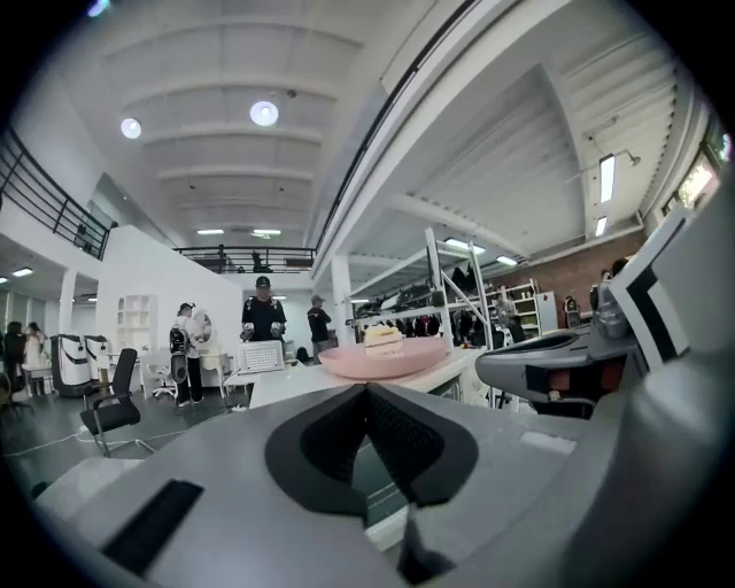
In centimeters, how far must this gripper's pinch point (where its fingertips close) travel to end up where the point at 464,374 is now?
27.2

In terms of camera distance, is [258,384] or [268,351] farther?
[268,351]

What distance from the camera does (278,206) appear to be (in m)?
5.714

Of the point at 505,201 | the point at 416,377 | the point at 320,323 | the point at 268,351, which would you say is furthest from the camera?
the point at 320,323

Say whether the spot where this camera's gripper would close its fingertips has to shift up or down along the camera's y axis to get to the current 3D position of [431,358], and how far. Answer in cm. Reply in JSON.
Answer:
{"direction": "down", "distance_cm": 4.3}

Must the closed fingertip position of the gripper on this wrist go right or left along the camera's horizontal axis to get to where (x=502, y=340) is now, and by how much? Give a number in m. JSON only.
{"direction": "right", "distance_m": 1.961}

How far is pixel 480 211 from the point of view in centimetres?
233.4

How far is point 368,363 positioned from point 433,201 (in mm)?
2533

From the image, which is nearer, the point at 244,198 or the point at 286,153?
the point at 286,153

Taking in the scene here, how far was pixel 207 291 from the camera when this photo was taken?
277.4 cm

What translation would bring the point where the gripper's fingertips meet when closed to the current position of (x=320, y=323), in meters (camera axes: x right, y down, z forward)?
(-0.832, 0.442, 3.043)

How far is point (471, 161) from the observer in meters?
1.402

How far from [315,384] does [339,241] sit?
265.3 cm

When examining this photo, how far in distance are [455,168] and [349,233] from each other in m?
1.542

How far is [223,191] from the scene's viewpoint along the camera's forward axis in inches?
167.99

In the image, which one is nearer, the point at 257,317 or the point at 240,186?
the point at 257,317

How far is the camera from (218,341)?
2696 mm

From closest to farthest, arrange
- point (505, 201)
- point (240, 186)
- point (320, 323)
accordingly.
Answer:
point (505, 201) → point (320, 323) → point (240, 186)

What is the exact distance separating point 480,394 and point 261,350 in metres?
1.610

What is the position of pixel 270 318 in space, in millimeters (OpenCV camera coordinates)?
(-1247, 289, 2110)

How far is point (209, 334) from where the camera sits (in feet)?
8.454

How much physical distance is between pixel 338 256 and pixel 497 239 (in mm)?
3310

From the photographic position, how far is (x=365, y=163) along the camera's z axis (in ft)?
5.039

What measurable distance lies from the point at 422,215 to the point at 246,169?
5286 mm

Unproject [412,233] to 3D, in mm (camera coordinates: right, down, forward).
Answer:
(869, -1155, 3003)

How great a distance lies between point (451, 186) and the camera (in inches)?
71.78

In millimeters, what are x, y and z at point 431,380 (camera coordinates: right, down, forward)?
(101, 129, 241)
